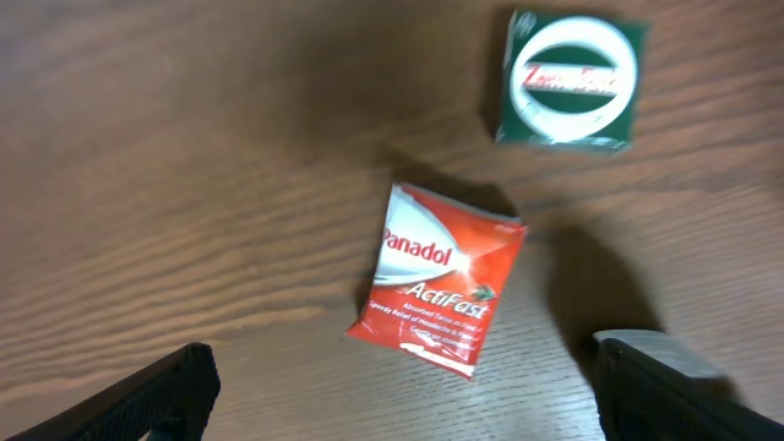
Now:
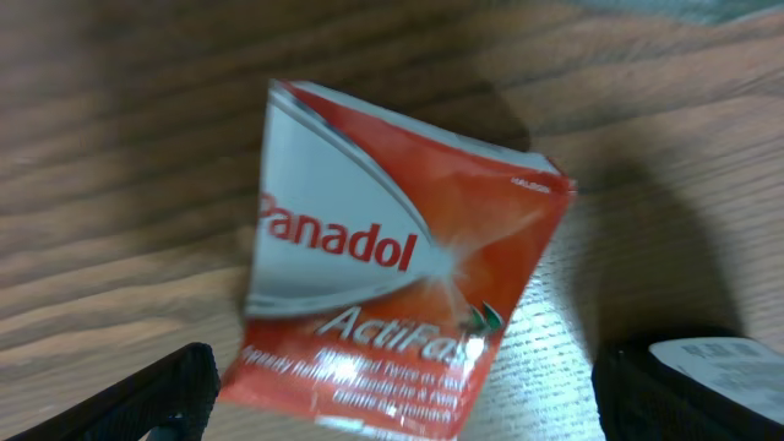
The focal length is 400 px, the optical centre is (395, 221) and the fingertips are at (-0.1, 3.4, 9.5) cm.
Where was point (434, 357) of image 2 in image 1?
[460, 311]
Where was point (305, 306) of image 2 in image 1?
[400, 280]
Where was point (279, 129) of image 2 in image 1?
[395, 202]
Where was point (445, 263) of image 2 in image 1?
[465, 263]
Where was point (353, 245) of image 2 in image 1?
[423, 252]
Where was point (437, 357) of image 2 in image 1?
[461, 311]
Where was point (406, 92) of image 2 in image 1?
[452, 188]
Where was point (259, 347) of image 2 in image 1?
[376, 301]
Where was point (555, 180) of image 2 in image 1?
[516, 227]
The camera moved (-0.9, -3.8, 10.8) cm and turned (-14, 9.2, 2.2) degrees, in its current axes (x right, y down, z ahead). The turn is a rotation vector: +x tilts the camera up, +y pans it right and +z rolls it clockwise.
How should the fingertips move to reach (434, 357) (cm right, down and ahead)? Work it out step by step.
Match in image 1: (460, 311)
Lens distortion: small
Without the rotation = (460, 311) rotated by (14, -9.2, -2.2) degrees = (396, 210)
Disparity in y = 210 - 357 = -147 px
Pixels from centre = 210 - 221 = -11 px
Depth = (focal length * move down - pixels from centre * move ahead) / disparity = (400 * (-3.8) - (-11) * 10.8) / (-147) = (-1520 - (-118.8)) / (-147) = -1401.2 / (-147) = 9.5 cm
Right of the camera = (x - centre x) * depth / focal length = (434 - 395) * 9.5 / 400 = 0.9 cm
Down from the camera = (y - centre y) * depth / focal length = (357 - 221) * 9.5 / 400 = 3.2 cm
From the fingertips = (right, down, depth) - fingertips = (0.9, 3.2, 9.5) - (-0.1, 3.4, 9.5) = (1.0, -0.2, 0.0) cm
Between the fingers? yes
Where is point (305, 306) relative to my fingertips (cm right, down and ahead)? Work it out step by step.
Match in image 1: (400, 280)
Lens distortion: small
Without the rotation = (400, 280) rotated by (14, -9.2, -2.2) degrees = (336, 183)
Disparity in y = 183 - 306 = -123 px
Pixels from centre = 183 - 221 = -38 px
Depth = (focal length * move down - pixels from centre * move ahead) / disparity = (400 * (-3.8) - (-38) * 10.8) / (-123) = (-1520 - (-410.4)) / (-123) = -1109.6 / (-123) = 9.0 cm
Right of the camera = (x - centre x) * depth / focal length = (305 - 395) * 9.0 / 400 = -2.0 cm
Down from the camera = (y - centre y) * depth / focal length = (306 - 221) * 9.0 / 400 = 1.9 cm
From the fingertips = (right, down, depth) - fingertips = (-2.0, 1.9, 9.0) - (-0.1, 3.4, 9.5) = (-1.9, -1.5, -0.5) cm
Between the fingers? maybe
